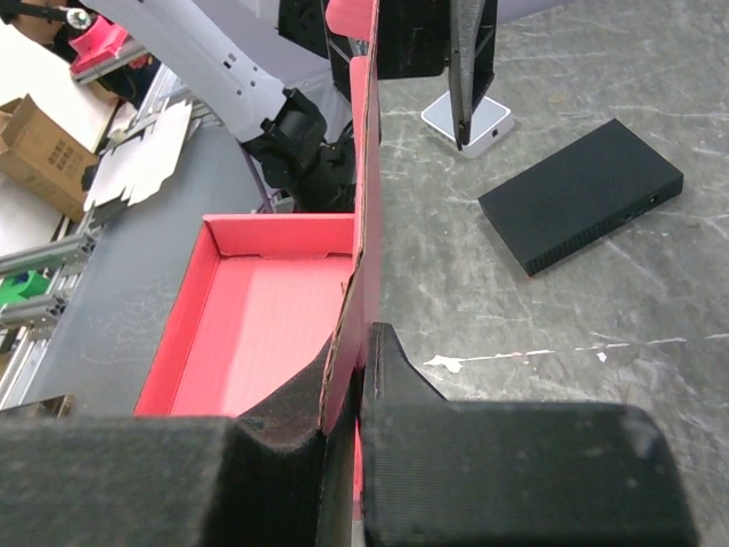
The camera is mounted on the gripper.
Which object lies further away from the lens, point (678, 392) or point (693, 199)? Probably point (693, 199).
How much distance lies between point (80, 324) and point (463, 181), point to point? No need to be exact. 60 centimeters
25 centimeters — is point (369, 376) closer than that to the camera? Yes.
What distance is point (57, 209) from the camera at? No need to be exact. Maybe 267 centimeters.
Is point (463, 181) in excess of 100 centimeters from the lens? No.
